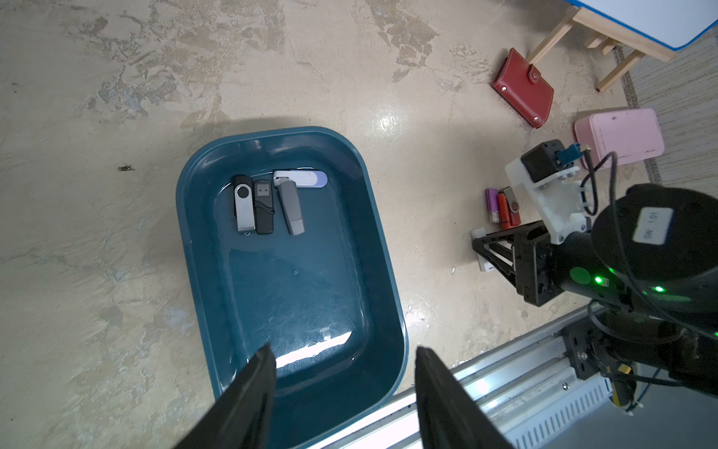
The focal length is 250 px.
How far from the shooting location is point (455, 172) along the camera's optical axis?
0.358 m

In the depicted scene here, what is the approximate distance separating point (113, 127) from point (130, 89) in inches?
1.58

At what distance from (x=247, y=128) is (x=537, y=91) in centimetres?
44.7

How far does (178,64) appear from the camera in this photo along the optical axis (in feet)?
0.870

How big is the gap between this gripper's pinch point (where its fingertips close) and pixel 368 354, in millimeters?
202

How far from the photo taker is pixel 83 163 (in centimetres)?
23.1

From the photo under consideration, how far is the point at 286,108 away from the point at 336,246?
0.162m

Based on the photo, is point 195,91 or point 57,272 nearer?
point 57,272

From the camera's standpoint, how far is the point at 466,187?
0.361 metres

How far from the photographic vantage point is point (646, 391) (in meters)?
0.398

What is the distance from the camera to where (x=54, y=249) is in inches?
8.52

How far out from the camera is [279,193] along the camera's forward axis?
0.277m

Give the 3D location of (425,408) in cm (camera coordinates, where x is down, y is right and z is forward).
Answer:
(6.0, 2.5, 8.4)

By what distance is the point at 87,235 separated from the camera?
0.737ft

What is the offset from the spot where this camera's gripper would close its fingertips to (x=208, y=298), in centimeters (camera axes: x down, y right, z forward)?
(1.1, -11.5, 11.1)

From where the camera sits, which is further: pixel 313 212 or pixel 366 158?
pixel 366 158

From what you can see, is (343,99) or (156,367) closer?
(156,367)

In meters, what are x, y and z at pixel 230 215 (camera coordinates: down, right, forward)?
(-0.003, -0.122, 0.259)

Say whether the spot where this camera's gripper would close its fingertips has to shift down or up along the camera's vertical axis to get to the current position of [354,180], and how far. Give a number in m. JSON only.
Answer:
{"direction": "up", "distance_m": 0.088}

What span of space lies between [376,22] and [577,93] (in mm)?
410

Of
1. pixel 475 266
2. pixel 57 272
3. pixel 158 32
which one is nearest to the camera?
pixel 57 272

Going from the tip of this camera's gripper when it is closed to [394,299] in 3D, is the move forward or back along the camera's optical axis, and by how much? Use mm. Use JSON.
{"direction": "forward", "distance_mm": 141}

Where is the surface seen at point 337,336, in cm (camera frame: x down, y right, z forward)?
(12.2, -1.3, 27.6)

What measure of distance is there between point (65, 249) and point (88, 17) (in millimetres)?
214

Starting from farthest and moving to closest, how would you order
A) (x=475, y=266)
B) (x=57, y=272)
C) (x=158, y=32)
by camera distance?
(x=475, y=266) → (x=158, y=32) → (x=57, y=272)

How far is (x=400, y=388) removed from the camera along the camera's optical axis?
11.46 inches

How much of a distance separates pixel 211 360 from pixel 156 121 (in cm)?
22.2
